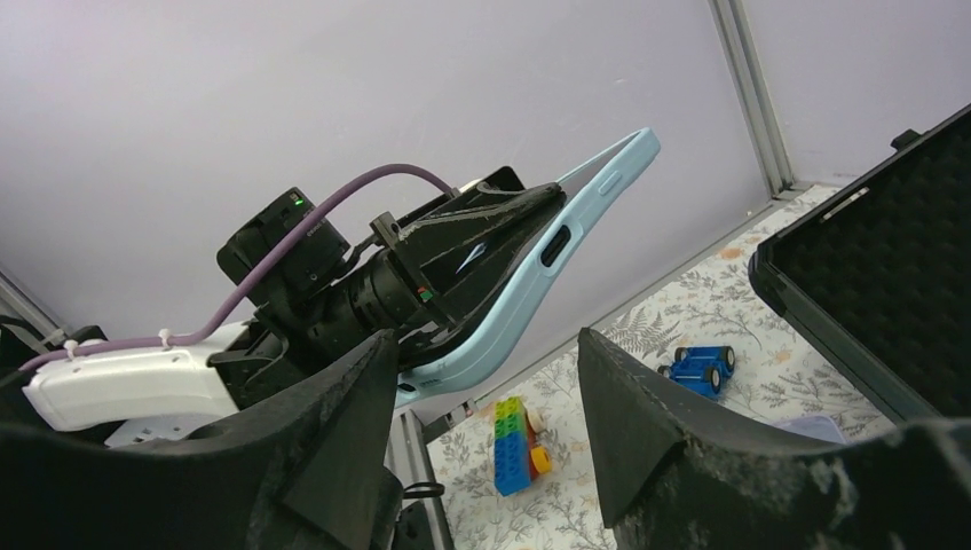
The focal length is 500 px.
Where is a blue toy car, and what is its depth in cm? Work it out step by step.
Location: (702, 369)
Edge pixels: (676, 350), (730, 378)
Span in the image = sqrt((730 - 676)^2 + (378 - 350)^2) = 61 px
Actual span: about 6.2 cm
Distance = focal length * actual span / span in the image = 500 * 6.2 / 61 = 50.8 cm
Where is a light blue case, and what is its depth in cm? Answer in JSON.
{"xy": [463, 369], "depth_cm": 14.7}
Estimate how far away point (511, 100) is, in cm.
69.9
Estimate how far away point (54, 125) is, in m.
0.570
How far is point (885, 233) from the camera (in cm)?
37.0
